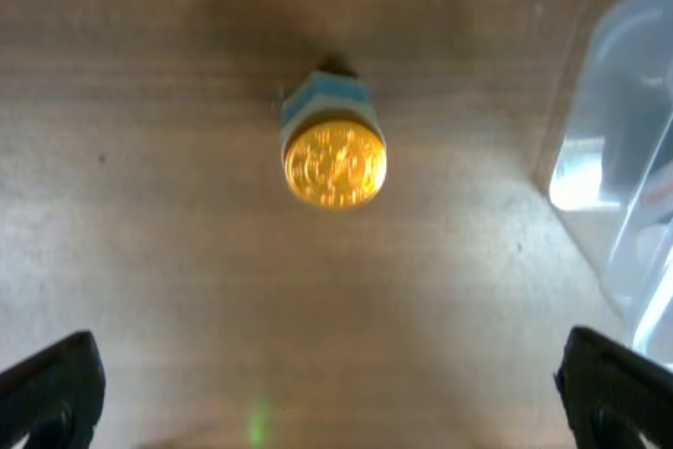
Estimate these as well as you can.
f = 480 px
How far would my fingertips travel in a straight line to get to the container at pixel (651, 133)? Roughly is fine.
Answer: 9 inches
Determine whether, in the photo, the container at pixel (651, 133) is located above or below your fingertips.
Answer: above
